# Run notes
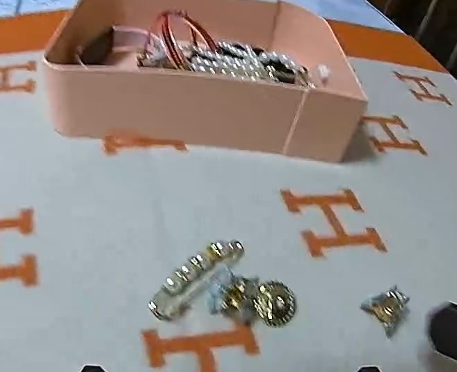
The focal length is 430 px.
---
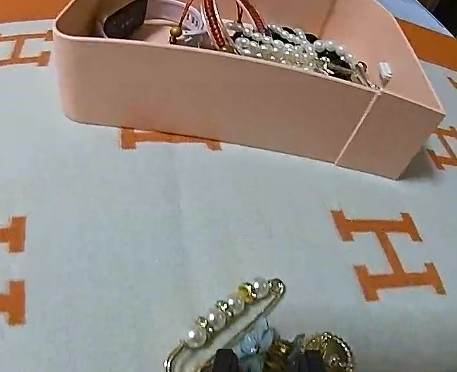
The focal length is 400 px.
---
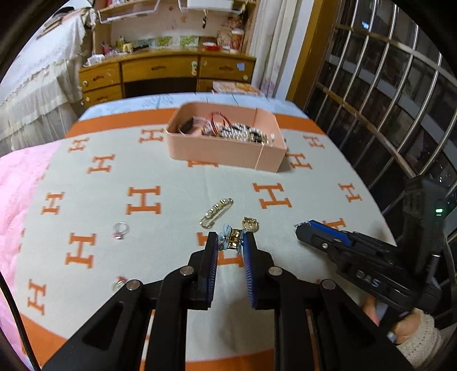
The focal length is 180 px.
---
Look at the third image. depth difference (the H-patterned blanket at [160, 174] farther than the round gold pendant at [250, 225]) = 3.4cm.
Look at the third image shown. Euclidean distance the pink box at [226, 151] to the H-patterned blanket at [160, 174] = 10.0cm.
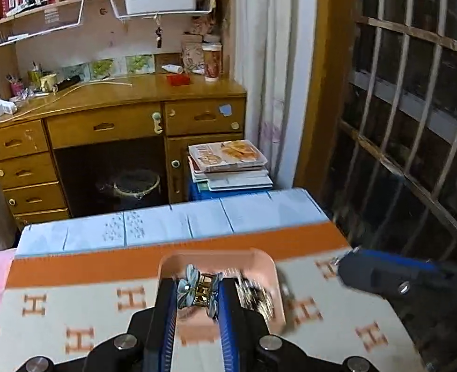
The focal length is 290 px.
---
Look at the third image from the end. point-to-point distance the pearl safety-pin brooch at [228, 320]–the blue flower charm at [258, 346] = 1.4cm.
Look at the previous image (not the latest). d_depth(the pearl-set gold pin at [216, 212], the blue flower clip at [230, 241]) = 8.0cm.
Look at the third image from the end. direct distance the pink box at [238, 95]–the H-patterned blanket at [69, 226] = 8.6cm.
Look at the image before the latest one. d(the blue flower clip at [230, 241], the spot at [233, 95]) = 47.3cm.
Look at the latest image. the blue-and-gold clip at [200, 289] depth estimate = 12.6cm.
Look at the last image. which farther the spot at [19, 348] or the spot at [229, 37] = The spot at [229, 37].
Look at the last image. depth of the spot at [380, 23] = 67.1cm.
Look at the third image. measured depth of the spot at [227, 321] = 13.7cm.
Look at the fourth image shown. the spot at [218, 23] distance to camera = 134.5cm.
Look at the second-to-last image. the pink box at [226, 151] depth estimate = 24.6cm.
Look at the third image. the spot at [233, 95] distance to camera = 46.8cm.
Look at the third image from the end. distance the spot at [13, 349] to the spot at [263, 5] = 24.8cm.
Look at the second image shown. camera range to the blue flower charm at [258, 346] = 12.4cm.
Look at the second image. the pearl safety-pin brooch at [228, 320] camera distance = 13.0cm.
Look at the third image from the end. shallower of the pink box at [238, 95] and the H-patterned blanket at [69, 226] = The H-patterned blanket.
